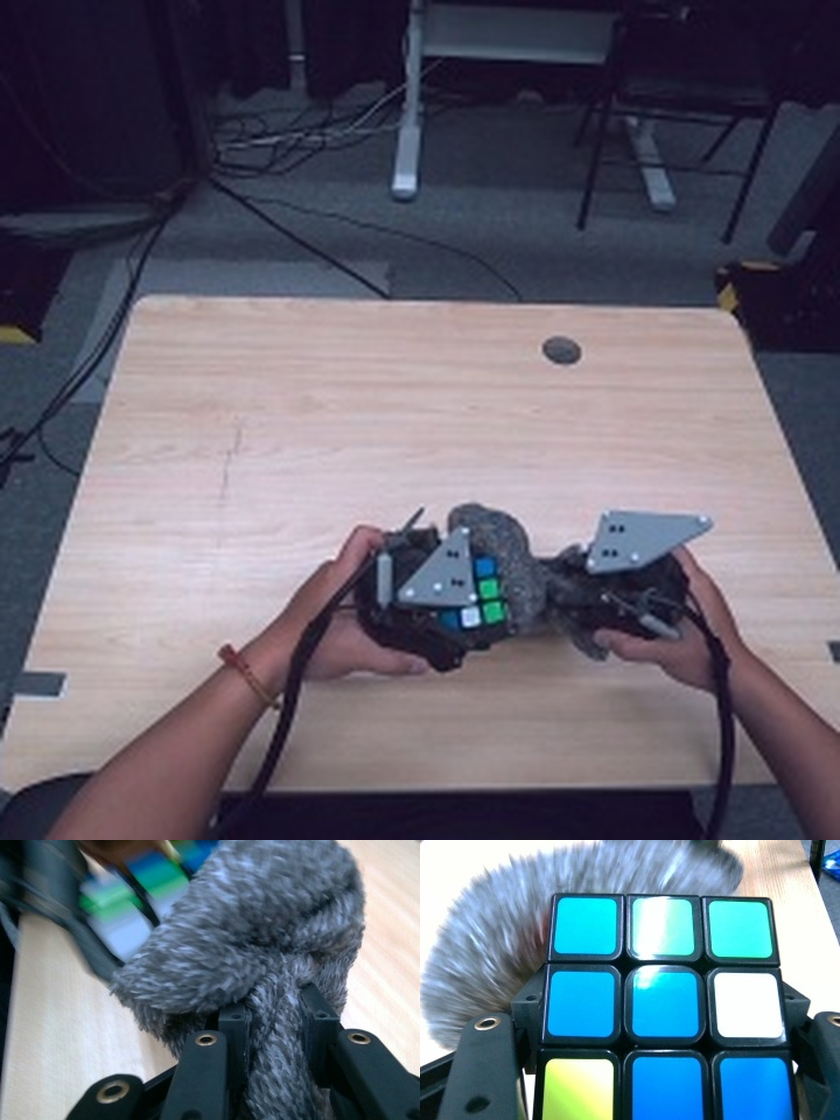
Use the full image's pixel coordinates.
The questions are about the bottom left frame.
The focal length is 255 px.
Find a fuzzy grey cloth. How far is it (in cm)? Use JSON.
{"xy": [257, 955], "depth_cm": 8.5}
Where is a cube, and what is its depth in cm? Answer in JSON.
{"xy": [125, 898], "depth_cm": 10.9}
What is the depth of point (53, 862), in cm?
9.5
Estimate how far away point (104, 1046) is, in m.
0.18
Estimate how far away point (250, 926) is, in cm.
8.1
